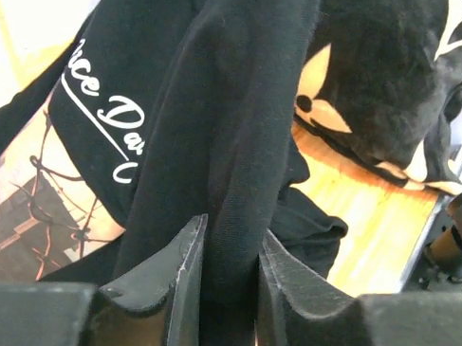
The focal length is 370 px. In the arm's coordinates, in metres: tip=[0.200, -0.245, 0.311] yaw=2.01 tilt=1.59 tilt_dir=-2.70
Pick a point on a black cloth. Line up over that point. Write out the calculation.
Black cloth: at (409, 18)
Spot straight below the gripper: (228, 228)
Offset right in the picture: about 0.227 m
Offset up in the picture: about 0.378 m
Picture right, in the arm's axes = (cos(yaw), sin(yaw)) = (cos(2.01), sin(2.01)) = (-0.425, 0.905)
Picture up, in the arm's axes = (-sin(yaw), cos(yaw)) = (-0.905, -0.425)
Move = offset right * picture right + offset up * picture up = 0.227 * (-0.425, 0.905) + 0.378 * (-0.905, -0.425) = (-0.439, 0.045) m
Target = tip + move = (0.200, -0.245) + (-0.439, 0.045) = (-0.239, -0.200) m
Distance to move = sqrt((-0.439)^2 + 0.045^2) = 0.441 m
Lined up before the move (within 0.02 m)? 0.441 >= 0.02, so no
